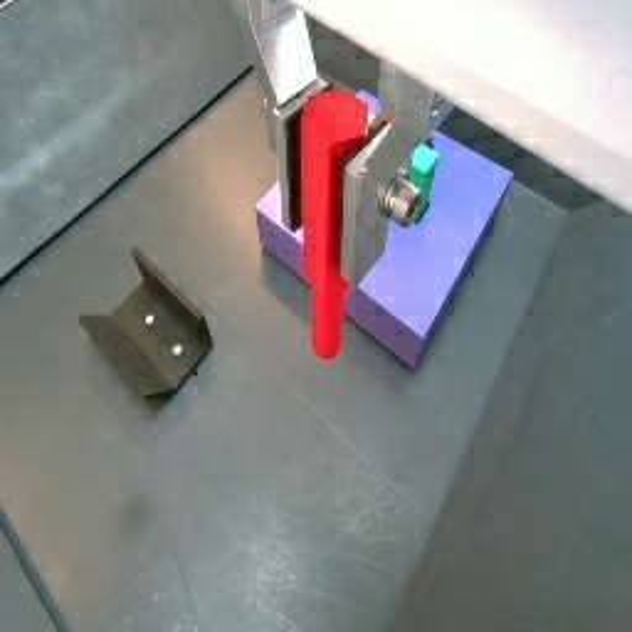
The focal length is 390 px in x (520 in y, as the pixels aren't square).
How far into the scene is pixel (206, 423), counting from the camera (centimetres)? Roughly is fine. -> 41cm
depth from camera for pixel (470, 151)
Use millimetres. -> 498mm
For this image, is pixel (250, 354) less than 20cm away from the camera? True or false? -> False
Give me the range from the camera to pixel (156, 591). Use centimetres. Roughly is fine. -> 34cm
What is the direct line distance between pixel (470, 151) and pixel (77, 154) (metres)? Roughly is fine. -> 0.54m
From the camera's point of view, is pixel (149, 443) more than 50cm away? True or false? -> False
